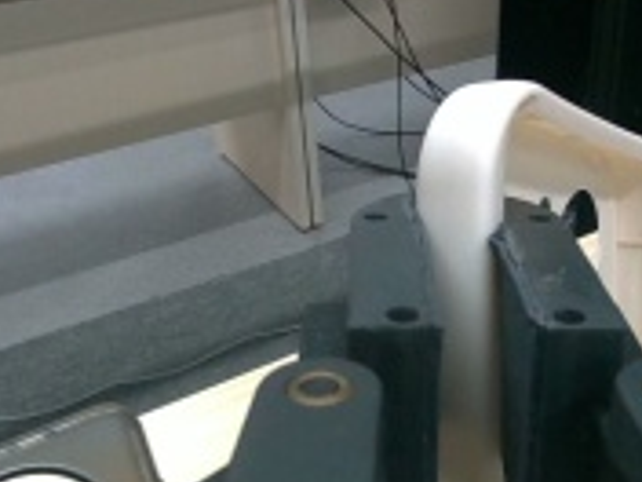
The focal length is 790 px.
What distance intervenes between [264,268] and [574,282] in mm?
1737

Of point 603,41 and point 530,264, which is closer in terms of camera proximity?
point 530,264

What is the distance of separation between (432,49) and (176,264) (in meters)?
0.772

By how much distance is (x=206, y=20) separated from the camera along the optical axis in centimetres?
158.8

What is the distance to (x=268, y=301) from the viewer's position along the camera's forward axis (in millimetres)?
1702

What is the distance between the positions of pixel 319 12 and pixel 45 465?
153.4 centimetres

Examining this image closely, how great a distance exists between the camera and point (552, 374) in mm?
74

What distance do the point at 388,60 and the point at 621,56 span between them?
0.564 m

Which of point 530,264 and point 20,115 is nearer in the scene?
point 530,264

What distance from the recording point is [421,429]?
7.9cm

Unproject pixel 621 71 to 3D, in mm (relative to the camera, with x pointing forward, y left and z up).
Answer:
(1399, -553, 311)

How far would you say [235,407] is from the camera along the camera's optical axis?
48.8 centimetres

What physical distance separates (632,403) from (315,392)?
0.027 meters

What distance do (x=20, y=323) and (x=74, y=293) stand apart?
13.0 cm

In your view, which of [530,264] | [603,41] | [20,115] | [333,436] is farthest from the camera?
[20,115]

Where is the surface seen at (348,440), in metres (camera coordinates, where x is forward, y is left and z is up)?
(0.063, -0.002, -0.016)

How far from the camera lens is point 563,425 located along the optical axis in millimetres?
75

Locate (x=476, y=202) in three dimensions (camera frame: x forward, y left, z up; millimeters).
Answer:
(100, -20, 5)

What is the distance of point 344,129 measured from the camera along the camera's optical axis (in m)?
2.334

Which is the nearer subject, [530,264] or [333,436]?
[333,436]

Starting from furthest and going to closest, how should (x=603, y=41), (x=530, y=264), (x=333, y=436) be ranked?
(x=603, y=41) > (x=530, y=264) > (x=333, y=436)

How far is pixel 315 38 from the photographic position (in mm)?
1689

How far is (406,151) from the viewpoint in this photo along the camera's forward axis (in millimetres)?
2179
